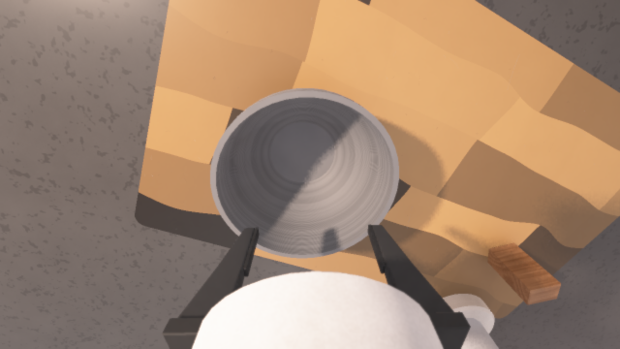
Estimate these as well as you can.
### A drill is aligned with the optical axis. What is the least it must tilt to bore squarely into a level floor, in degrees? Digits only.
27

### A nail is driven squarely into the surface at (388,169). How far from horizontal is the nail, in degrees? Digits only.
3

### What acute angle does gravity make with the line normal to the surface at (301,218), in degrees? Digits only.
61

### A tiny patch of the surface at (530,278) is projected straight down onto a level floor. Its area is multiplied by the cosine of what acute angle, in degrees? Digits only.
90

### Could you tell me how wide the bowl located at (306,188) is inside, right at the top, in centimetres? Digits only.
11.3

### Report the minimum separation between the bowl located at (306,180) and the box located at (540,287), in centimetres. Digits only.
18.3

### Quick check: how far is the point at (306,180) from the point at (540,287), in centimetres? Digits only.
24.1

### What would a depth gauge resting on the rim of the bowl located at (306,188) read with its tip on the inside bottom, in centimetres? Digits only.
5.9

